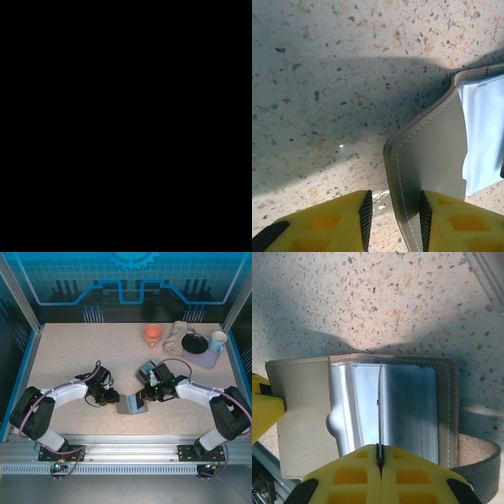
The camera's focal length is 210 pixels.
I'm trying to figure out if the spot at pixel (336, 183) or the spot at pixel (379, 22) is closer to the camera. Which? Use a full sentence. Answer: Looking at the spot at pixel (336, 183) and the spot at pixel (379, 22), the camera sits closer to the spot at pixel (379, 22).
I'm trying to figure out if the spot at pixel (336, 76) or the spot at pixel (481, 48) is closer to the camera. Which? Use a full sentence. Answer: Looking at the spot at pixel (336, 76) and the spot at pixel (481, 48), the camera sits closer to the spot at pixel (336, 76).
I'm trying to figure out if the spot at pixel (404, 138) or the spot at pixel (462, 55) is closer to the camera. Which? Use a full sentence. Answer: Looking at the spot at pixel (404, 138) and the spot at pixel (462, 55), the camera sits closer to the spot at pixel (404, 138).
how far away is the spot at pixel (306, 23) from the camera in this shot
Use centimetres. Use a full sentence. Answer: The distance between the camera and the spot at pixel (306, 23) comes out to 8.0 centimeters.
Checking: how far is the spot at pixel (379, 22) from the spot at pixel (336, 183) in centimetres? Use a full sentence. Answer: In the real scene, the spot at pixel (379, 22) and the spot at pixel (336, 183) are separated by 8.5 centimeters, point to point.
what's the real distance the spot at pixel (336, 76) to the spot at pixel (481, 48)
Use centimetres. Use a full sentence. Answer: The vector from the spot at pixel (336, 76) to the spot at pixel (481, 48) has a length of 9.3 centimeters.
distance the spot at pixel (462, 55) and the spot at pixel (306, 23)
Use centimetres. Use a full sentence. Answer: The segment joining the spot at pixel (462, 55) and the spot at pixel (306, 23) has a length of 8.8 centimeters.
